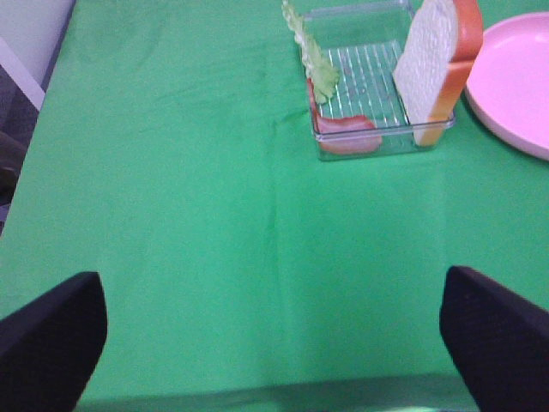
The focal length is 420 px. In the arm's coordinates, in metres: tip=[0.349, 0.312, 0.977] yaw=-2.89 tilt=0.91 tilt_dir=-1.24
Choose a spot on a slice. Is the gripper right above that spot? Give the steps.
Slice: pixel (433, 68)
Where the gripper would land: (294, 390)
Offset right in the picture ~ 0.133 m
Offset up in the picture ~ 0.254 m
Picture right, in the arm's axes = (cos(yaw), sin(yaw)) = (cos(-2.89), sin(-2.89)) = (-0.969, -0.249)
Picture up, in the arm's axes = (-sin(yaw), cos(yaw)) = (0.249, -0.969)
Move = offset right * picture right + offset up * picture up = 0.133 * (-0.969, -0.249) + 0.254 * (0.249, -0.969) = (-0.066, -0.279) m
Target = tip + move = (0.349, 0.312) + (-0.066, -0.279) = (0.283, 0.033) m
Length of the move = sqrt((-0.066)**2 + (-0.279)**2) = 0.287 m
Lined up (within 0.02 m)? 0.287 >= 0.02, so no
